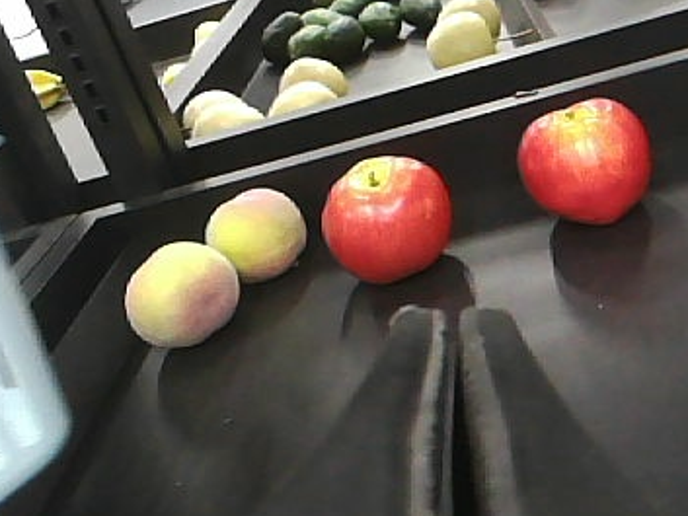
open gripper how much for the red apple @ (585, 160), in centimeters? Answer in JSON.
Answer:
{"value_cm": 9.4}
Where along the depth axis is the red apple @ (585, 160), counting from the camera, in centimeters? Answer in JSON.
Answer:
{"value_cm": 68.3}
